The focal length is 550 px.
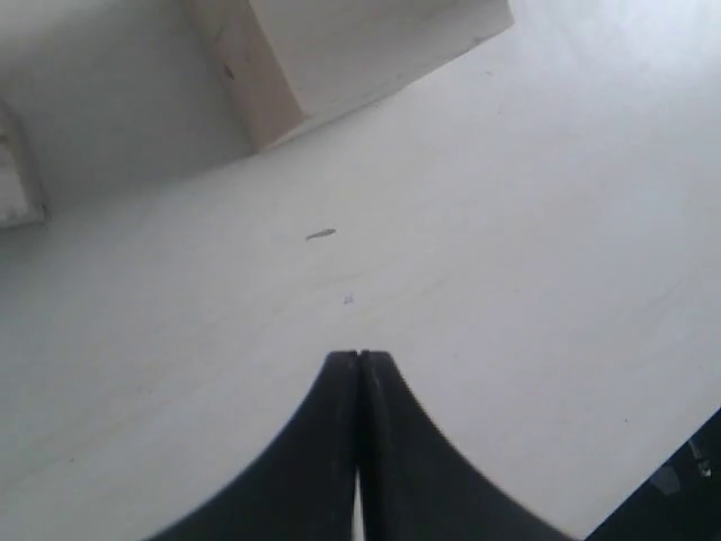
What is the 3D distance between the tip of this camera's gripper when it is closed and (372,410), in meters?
0.029

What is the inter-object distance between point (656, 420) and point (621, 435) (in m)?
0.026

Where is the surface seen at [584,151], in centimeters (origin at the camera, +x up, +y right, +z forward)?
(4.9, 11.9, 29.4)

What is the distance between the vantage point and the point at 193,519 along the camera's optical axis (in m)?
0.061

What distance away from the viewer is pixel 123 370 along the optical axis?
8.55 inches

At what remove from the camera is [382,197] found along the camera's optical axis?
0.833 feet

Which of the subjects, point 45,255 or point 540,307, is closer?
point 45,255

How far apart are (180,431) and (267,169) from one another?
112 millimetres

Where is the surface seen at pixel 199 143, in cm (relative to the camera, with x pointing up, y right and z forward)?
(4.1, -6.4, 22.5)

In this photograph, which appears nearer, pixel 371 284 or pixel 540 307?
pixel 371 284

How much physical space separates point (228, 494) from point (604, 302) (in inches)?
10.88

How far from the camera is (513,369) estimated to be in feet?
0.923

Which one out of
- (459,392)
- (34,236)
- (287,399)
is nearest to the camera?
(34,236)

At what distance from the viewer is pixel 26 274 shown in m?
0.205

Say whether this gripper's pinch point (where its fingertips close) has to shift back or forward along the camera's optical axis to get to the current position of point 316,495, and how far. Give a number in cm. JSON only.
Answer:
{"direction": "back", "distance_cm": 5.3}

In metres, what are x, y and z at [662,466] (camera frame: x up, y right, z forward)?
(-0.126, 0.174, 0.320)

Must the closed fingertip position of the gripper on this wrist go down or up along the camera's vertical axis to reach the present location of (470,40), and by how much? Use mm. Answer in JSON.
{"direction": "up", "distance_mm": 90}

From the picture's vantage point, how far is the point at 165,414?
0.223m

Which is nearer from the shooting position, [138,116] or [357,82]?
[357,82]

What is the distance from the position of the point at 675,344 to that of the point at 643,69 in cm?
15.5

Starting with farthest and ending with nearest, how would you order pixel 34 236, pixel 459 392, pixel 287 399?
1. pixel 459 392
2. pixel 287 399
3. pixel 34 236

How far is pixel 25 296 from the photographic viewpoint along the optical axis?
0.672 ft

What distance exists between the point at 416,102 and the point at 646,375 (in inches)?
7.89

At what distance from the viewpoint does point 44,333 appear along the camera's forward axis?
0.680 ft

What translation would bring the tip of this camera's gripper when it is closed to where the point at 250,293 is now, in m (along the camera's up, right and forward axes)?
(0.011, -0.047, 0.114)

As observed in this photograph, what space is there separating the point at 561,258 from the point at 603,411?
0.288 ft

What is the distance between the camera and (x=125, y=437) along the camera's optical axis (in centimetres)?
21.8
